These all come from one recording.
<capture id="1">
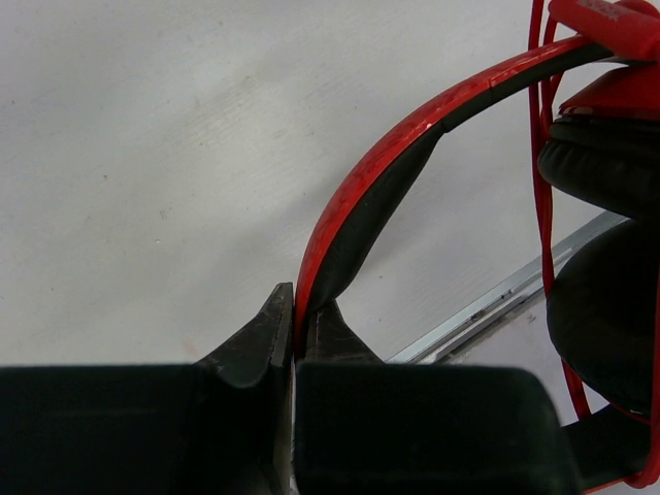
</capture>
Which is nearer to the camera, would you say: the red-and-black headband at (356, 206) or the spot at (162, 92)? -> the red-and-black headband at (356, 206)
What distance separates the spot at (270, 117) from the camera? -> 29.5 cm
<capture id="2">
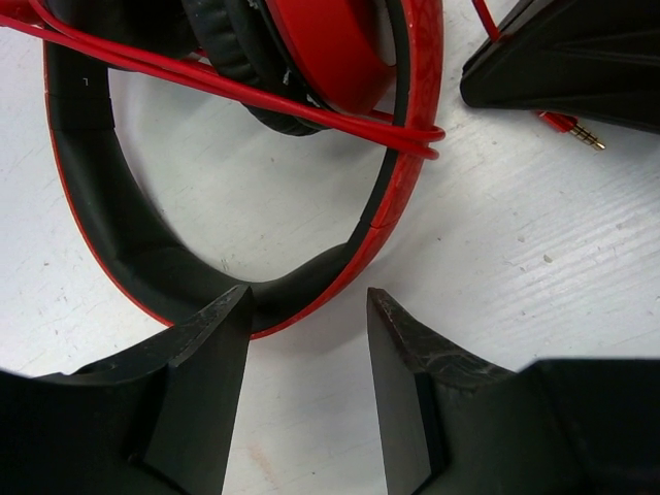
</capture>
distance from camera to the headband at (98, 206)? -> 18.5 cm
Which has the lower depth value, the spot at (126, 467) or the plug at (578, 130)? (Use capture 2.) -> the spot at (126, 467)
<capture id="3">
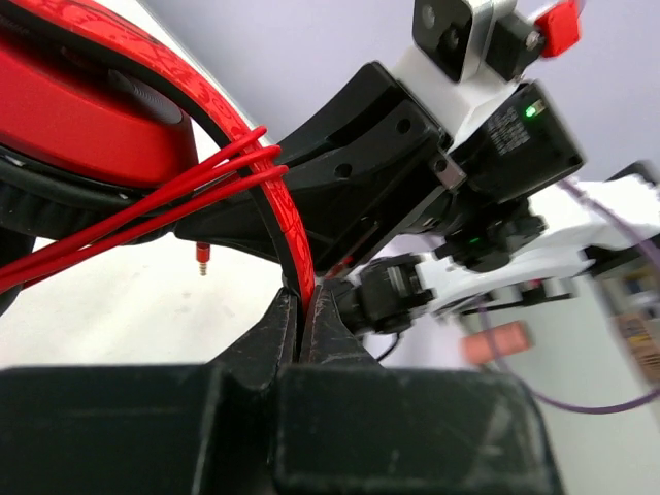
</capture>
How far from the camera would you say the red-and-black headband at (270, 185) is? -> 12.8 cm
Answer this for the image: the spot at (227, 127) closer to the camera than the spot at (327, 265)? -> yes
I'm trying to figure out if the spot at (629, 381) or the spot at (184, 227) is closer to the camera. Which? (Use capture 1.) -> the spot at (629, 381)
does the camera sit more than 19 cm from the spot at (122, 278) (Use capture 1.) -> yes
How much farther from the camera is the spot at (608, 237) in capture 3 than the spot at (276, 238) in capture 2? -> 20.5 cm
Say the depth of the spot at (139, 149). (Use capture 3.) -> 11.6 cm
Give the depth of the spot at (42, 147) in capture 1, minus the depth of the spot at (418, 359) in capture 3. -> -46.9 cm
